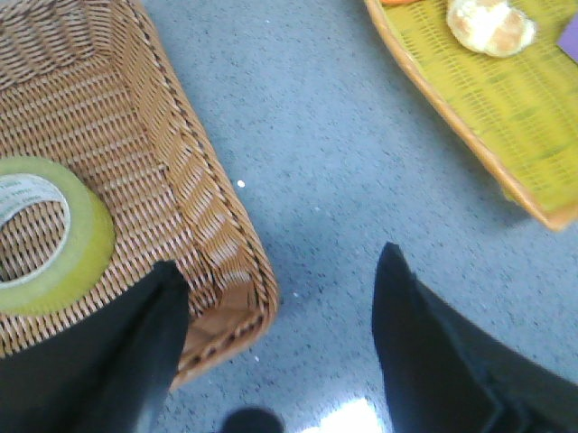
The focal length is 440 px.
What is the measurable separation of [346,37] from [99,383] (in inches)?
17.61

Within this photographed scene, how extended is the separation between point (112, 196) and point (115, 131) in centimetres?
6.3

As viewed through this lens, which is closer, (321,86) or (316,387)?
(316,387)

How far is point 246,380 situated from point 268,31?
335 millimetres

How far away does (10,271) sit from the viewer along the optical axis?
34.4 centimetres

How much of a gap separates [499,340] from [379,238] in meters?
0.122

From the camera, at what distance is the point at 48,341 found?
0.247 ft

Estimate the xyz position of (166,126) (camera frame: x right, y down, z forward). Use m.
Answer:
(-0.099, -0.056, 0.358)

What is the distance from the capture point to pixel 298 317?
355mm

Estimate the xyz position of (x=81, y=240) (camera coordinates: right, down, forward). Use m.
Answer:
(-0.142, 0.030, 0.304)

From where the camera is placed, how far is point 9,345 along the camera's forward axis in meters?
0.326

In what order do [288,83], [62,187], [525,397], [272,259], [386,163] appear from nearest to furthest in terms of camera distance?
[525,397], [62,187], [272,259], [386,163], [288,83]

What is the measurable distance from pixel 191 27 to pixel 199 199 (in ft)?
0.695

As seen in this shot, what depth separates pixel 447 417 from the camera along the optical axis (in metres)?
0.079

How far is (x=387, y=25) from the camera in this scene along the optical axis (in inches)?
15.28

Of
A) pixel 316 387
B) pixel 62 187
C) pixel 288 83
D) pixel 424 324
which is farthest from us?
pixel 288 83

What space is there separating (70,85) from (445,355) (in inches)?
16.47

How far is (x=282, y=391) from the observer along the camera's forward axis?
1.098 feet

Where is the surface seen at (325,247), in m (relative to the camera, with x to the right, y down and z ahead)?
(0.031, 0.044, 0.378)

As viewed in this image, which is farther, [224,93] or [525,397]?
[224,93]

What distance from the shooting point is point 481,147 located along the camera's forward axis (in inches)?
13.15

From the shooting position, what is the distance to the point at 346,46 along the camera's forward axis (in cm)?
45.9

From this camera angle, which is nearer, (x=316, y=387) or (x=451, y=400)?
(x=451, y=400)
